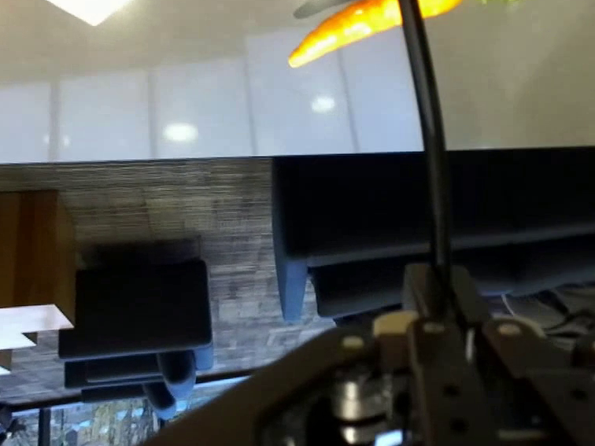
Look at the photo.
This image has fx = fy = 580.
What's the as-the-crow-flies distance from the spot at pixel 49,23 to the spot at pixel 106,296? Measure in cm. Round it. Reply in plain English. Looks like 265 centimeters.
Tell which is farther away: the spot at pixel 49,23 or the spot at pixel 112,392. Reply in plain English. The spot at pixel 112,392 is the farther one.
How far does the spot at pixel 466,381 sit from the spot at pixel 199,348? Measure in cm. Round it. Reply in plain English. About 294 centimeters apart.
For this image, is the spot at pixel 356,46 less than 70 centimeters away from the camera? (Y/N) Y
